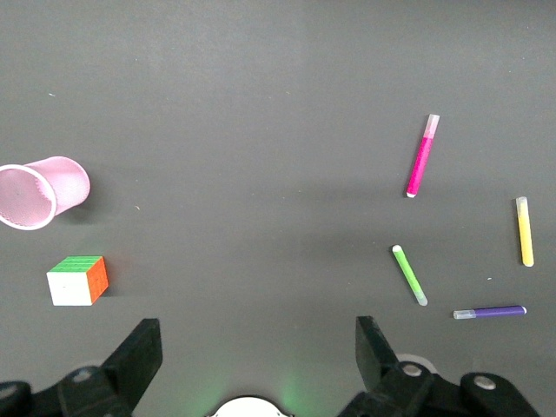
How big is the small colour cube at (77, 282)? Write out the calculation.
True size ≈ 8.1 cm
Opposite edges: (77, 256), (77, 305)
Size in pixels = 305 - 256 = 49 px
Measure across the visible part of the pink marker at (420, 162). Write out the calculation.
True size ≈ 13.1 cm
Opposite edges: (410, 197), (435, 115)
Size in pixels = √((435 - 410)² + (197 - 115)²) = 86 px
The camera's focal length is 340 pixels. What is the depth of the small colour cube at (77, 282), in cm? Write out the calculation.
Depth = focal length × true size / size in pixels = 340 × 8.1 / 49 = 56.2 cm
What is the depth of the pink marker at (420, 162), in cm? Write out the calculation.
Depth = focal length × true size / size in pixels = 340 × 13.1 / 86 = 51.8 cm
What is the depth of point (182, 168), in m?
0.53
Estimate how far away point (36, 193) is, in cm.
51.9
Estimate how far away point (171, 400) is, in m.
0.68
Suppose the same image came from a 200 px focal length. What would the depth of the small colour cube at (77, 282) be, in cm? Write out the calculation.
Depth = focal length × true size / size in pixels = 200 × 8.1 / 49 = 33.1 cm
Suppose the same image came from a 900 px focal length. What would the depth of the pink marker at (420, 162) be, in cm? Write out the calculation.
Depth = focal length × true size / size in pixels = 900 × 13.1 / 86 = 137.1 cm
